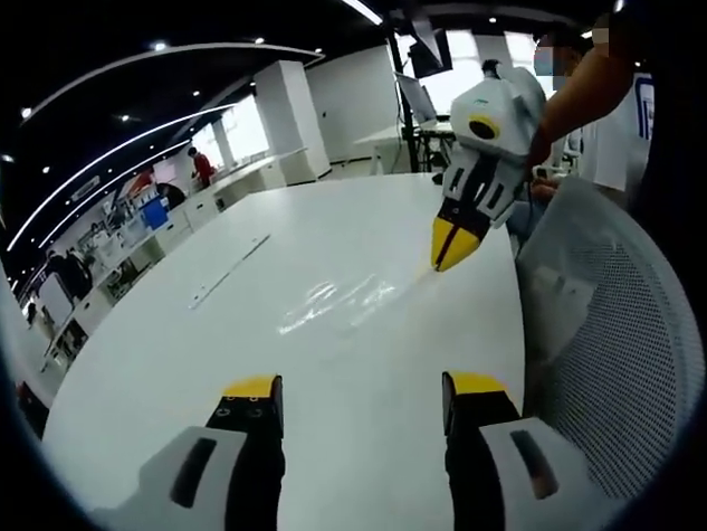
Input: At which pixel can you see a white counter, and how far away, in cm?
Output: [364, 366], 25.3 cm
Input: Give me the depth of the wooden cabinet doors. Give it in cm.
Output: not in this picture
Input: At which pixel can you see the thin strip, and how far away, in cm?
Output: [228, 271], 51.1 cm
